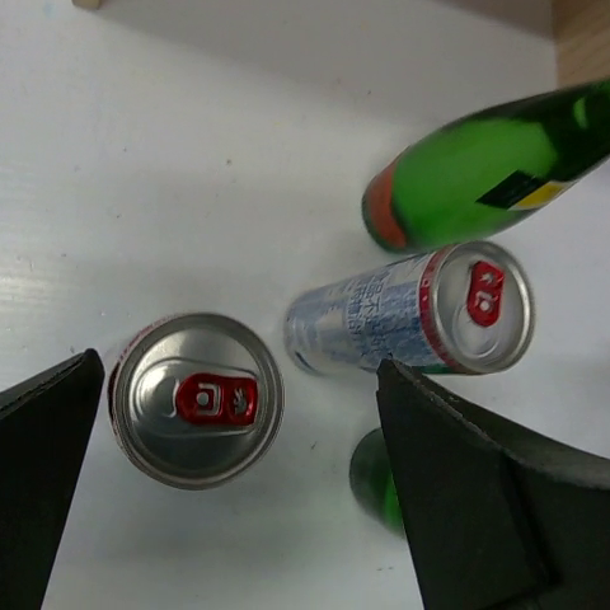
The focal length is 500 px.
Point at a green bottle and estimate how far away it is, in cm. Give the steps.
Location: (489, 168)
Edges: (499, 106), (547, 201)
Size in pixels = √((547 - 499)² + (201 - 106)²) = 106 px
Actual size ≈ 5.2 cm
Distance from the camera = focal length · actual size / size in pixels = 500 · 5.2 / 106 = 24.5 cm
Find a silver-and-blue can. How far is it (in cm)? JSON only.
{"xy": [450, 310], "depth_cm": 18.3}
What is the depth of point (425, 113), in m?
0.361
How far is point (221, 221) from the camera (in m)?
0.295
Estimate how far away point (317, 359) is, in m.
0.273
